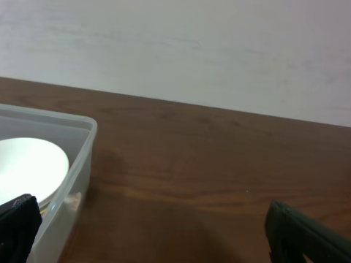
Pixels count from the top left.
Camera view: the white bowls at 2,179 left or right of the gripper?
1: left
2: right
1
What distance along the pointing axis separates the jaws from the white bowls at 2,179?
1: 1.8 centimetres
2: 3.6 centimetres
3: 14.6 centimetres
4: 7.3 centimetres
3
